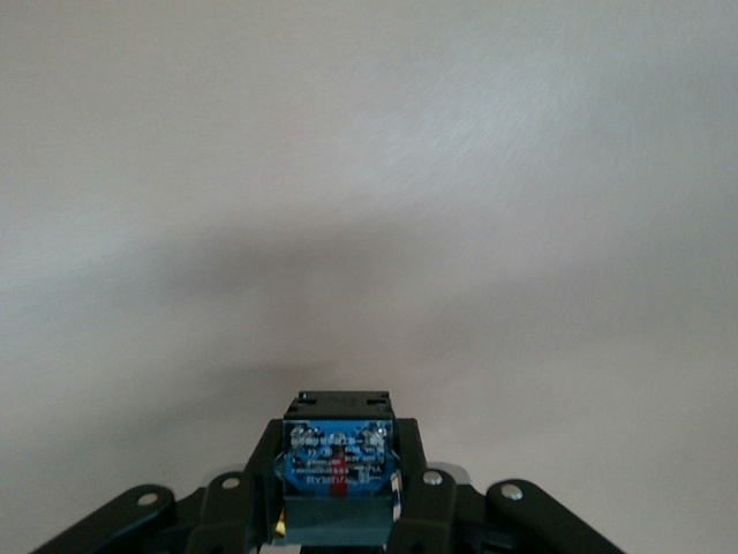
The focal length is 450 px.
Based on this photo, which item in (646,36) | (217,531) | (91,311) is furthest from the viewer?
(91,311)

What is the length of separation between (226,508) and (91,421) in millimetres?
177

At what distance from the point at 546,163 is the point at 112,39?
20.9 centimetres

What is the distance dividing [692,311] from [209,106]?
25.9cm

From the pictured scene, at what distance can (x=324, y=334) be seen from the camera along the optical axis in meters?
0.228

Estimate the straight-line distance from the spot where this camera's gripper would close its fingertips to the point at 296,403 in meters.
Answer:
0.031

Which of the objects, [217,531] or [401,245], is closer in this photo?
[217,531]

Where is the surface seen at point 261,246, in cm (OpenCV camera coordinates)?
(-5.4, -1.6, 21.9)

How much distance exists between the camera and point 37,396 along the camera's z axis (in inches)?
9.21

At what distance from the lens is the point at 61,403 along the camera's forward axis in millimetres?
235

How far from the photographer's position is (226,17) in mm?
201

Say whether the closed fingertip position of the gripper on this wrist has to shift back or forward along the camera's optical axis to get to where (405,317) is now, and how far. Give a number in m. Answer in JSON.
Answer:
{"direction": "forward", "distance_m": 0.062}

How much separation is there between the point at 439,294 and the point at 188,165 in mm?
137

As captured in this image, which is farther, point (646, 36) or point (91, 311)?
point (91, 311)

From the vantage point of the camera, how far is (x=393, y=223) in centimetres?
21.7

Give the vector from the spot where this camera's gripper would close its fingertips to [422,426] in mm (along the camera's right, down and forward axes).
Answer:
(38, 19, 73)

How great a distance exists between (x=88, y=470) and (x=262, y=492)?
18.0 centimetres

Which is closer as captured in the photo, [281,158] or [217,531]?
[217,531]

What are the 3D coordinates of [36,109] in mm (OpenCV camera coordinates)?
(-158, -80, 208)

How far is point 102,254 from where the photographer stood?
0.220 m

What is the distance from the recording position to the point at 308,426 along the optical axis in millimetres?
132

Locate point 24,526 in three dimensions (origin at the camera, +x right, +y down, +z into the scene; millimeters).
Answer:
(-194, 138, 248)

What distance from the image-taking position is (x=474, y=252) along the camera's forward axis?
0.721 feet

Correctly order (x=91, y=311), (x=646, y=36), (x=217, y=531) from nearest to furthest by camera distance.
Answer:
(x=217, y=531)
(x=646, y=36)
(x=91, y=311)

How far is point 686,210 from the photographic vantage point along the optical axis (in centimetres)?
21.6

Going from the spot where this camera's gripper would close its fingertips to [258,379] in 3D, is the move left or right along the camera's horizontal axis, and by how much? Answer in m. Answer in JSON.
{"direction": "left", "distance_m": 0.048}

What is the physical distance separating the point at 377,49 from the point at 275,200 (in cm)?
8.4
